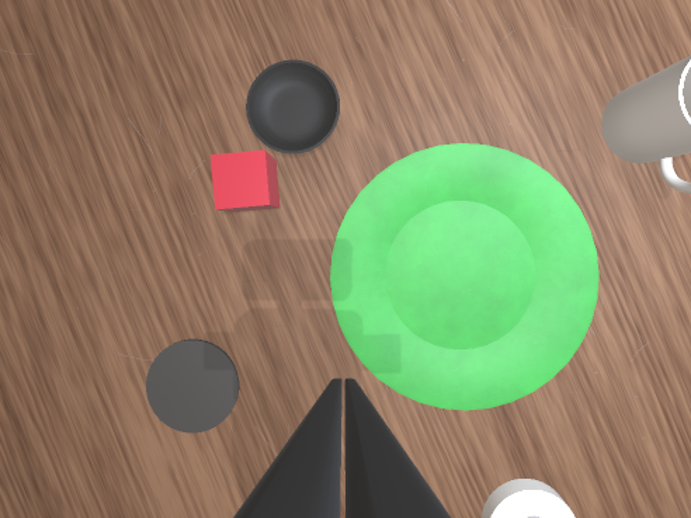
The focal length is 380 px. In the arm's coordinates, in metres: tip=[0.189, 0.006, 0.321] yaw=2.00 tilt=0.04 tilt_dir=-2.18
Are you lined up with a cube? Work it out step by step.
Cube: pixel (245, 181)
Spot straight below the gripper: (349, 282)
Offset right in the image ≈ -0.096 m
Offset up in the image ≈ 0.097 m
Image right, in the arm's axes = (cos(yaw), sin(yaw)) = (cos(2.00), sin(2.00)) = (-0.416, 0.909)
Image up, in the arm's axes = (-sin(yaw), cos(yaw)) = (-0.909, -0.416)
Move = offset right · image right + offset up · image up = -0.096 · (-0.416, 0.909) + 0.097 · (-0.909, -0.416) = (-0.048, -0.128) m
New position = tip + move = (0.189, 0.006) + (-0.048, -0.128) = (0.141, -0.122) m
Length of the move = √((-0.048)² + (-0.128)²) = 0.137 m
Lined up (within 0.02 m)? 0.137 ≥ 0.02, so no
